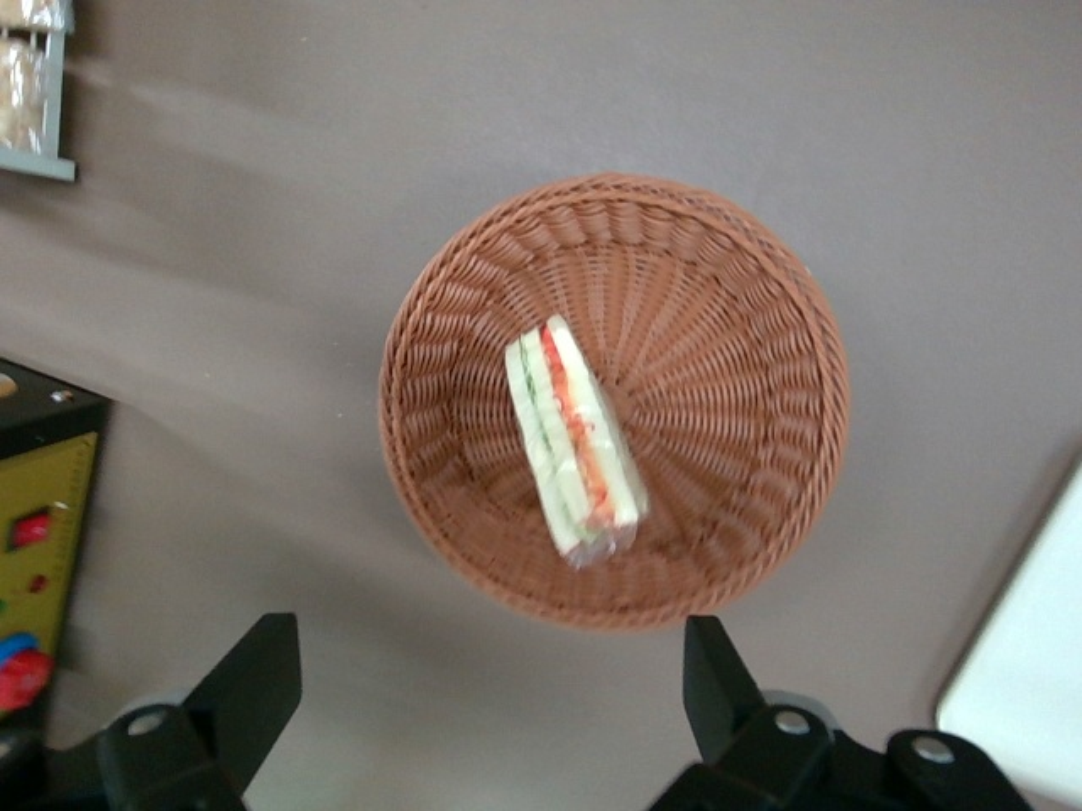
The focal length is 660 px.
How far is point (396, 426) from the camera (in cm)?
42.2
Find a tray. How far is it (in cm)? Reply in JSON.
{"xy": [1037, 676], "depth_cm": 47.8}
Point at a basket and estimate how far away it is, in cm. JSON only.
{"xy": [746, 338], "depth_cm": 43.5}
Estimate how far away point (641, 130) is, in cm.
42.2
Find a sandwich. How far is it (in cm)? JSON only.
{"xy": [577, 443], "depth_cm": 37.2}
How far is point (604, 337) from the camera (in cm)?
43.6
